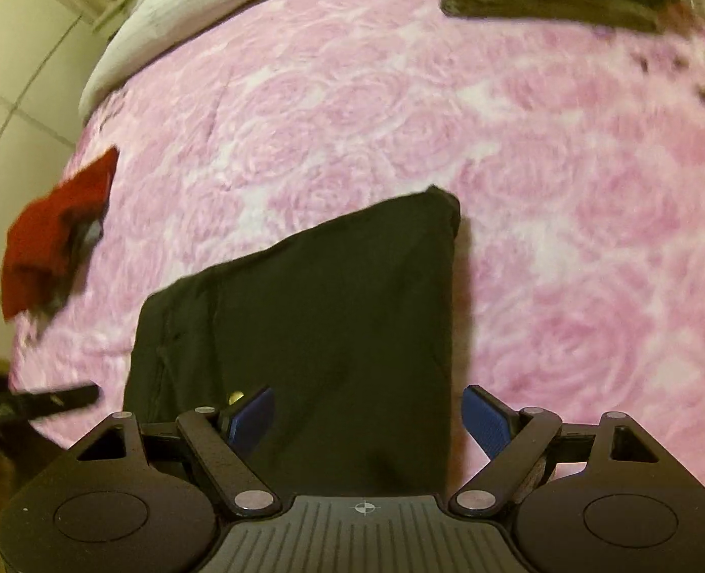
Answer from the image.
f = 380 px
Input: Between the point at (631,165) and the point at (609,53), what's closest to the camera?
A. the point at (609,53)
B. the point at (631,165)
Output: B. the point at (631,165)
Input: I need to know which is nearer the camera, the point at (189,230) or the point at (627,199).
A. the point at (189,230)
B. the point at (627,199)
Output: B. the point at (627,199)
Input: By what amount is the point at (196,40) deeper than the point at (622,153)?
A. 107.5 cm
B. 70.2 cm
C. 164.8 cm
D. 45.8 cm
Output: D. 45.8 cm
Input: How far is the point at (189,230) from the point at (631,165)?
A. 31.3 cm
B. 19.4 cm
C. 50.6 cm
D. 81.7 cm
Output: C. 50.6 cm
